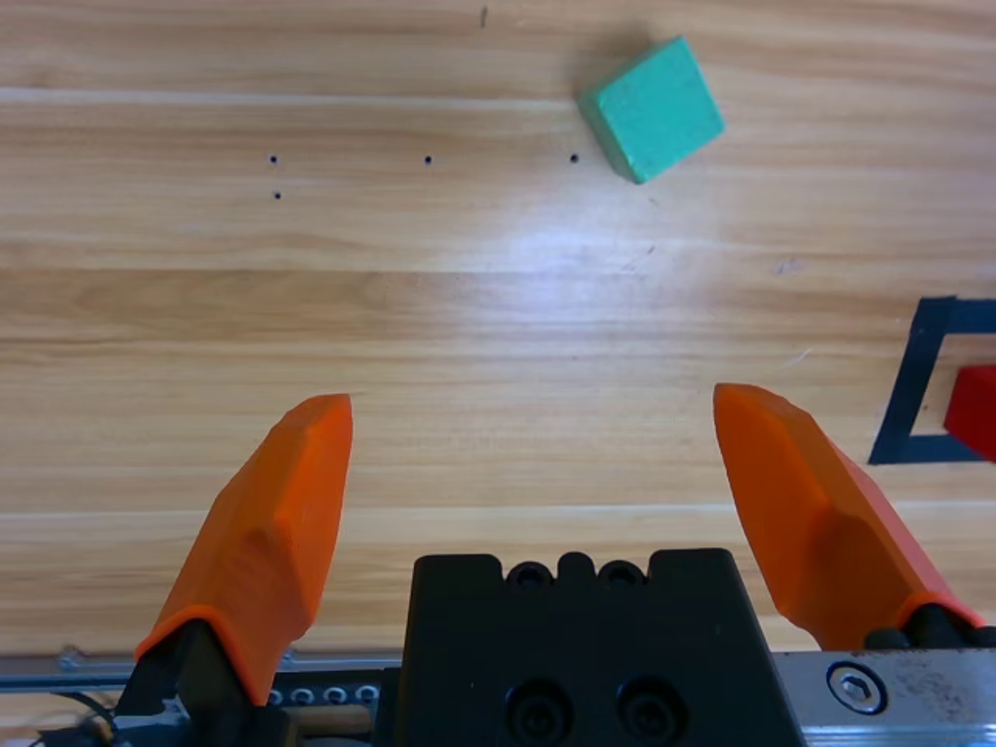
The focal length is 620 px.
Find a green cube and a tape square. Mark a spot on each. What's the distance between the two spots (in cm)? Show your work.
Green cube: pixel (652, 109), depth: about 23.6 cm
Tape square: pixel (922, 382), depth: about 34.0 cm
Gap in the image plane: about 20.7 cm
Depth gap = 34.0 - 23.6 = 10.4 cm
Distance = sqrt(gap in the image plane^2 + depth gap^2) = sqrt(20.7^2 + 10.4^2) = 23.2 cm
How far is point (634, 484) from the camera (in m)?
0.358
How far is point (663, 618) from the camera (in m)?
0.071
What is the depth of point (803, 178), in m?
0.290
